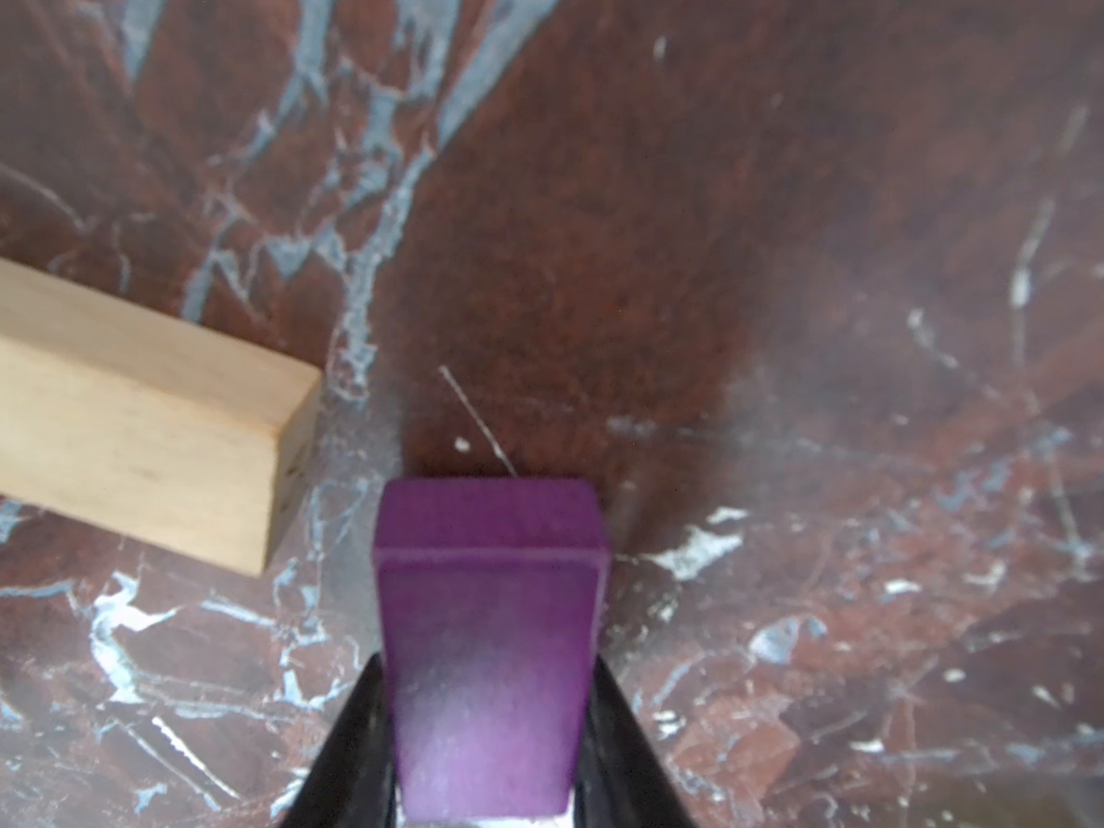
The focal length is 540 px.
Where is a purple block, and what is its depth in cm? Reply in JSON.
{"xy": [491, 552], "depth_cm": 6.6}
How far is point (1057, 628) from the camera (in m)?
0.079
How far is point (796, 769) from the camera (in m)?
0.102
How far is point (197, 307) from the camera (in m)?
0.072
